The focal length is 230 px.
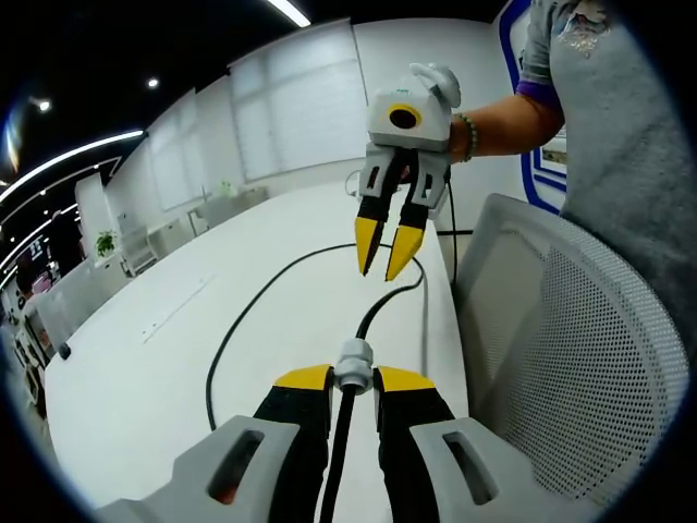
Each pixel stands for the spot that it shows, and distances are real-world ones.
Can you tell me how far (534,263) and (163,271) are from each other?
43.26 inches

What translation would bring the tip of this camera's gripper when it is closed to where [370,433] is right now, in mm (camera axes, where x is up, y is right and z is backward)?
(-106, 15, -65)

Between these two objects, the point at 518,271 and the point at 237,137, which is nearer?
the point at 518,271

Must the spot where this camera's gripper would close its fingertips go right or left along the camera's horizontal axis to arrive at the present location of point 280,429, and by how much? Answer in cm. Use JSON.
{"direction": "left", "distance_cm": 2.6}

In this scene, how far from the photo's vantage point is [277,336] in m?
0.330

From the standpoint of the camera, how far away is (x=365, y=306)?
36.6 cm

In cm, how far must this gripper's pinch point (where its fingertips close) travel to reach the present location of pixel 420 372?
15.9

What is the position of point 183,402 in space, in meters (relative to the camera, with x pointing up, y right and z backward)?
(-0.191, -0.233, -0.210)

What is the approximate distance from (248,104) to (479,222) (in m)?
2.909

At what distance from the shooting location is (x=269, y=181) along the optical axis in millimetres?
2477

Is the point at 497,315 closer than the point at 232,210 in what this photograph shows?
Yes

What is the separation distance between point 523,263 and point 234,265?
679mm

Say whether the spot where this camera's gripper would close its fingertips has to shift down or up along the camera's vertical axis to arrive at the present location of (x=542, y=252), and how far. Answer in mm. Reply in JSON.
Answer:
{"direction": "up", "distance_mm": 72}

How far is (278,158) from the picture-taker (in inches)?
91.33

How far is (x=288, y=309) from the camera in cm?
38.7

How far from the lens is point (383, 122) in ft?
0.574

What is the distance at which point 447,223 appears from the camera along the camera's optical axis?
2.188m

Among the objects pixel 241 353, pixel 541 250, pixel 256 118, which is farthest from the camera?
pixel 256 118

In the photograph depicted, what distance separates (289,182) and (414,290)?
95.20 inches

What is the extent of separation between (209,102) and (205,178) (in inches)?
44.28

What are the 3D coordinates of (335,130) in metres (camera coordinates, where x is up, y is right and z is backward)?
(1.357, -0.163, -2.045)

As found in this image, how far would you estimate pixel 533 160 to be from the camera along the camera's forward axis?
4.480 ft

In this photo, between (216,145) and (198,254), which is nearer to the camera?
(198,254)

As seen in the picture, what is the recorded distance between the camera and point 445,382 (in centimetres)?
21.7

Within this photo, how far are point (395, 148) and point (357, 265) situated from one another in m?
0.315

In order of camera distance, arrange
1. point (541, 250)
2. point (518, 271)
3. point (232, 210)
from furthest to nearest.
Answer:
point (232, 210) → point (518, 271) → point (541, 250)

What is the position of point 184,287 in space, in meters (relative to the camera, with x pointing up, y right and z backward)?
(-0.066, -0.488, -0.540)
